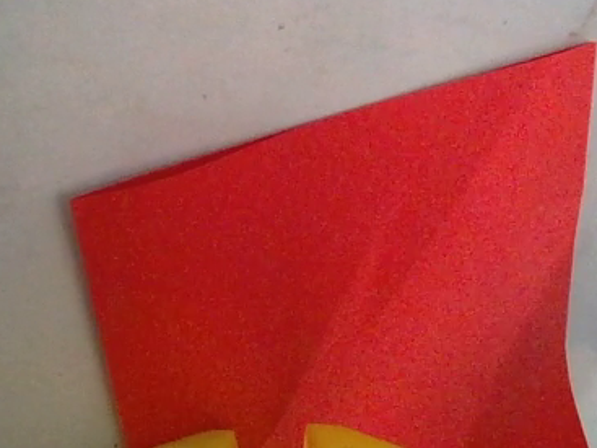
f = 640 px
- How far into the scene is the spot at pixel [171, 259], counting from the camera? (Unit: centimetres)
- About 8 cm
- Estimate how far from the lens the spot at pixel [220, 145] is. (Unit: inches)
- About 3 in
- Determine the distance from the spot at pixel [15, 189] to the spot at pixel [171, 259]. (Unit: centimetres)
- About 2 cm
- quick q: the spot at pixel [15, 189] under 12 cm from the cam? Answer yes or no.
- Yes
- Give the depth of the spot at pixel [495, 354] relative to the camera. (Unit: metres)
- About 0.13 m
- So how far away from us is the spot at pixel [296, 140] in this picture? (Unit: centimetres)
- About 8 cm
